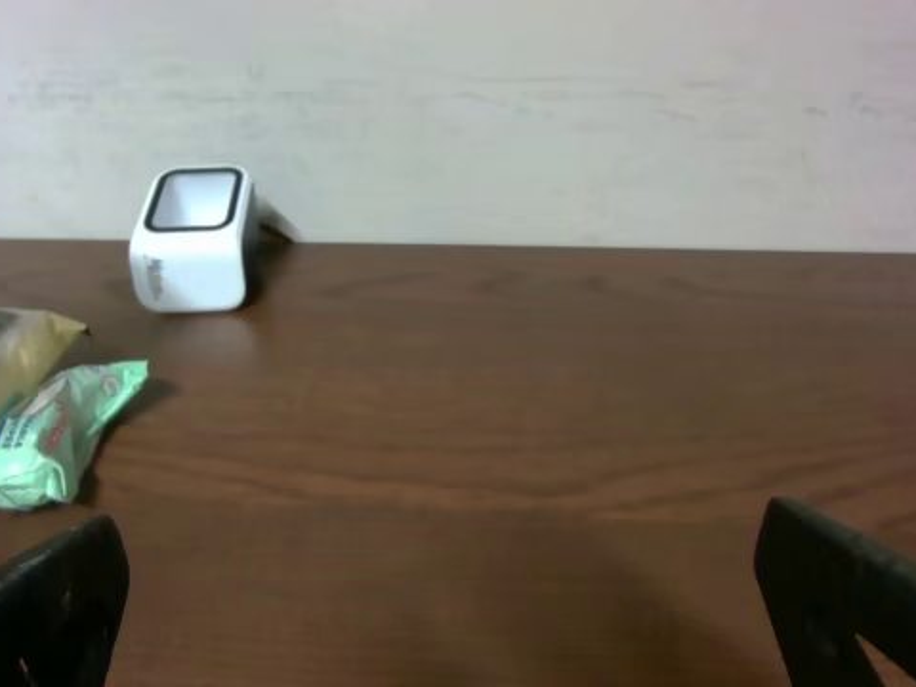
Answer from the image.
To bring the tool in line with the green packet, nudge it left.
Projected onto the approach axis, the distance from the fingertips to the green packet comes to 7.0 in.
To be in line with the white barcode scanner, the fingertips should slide 7.2 in to the left.
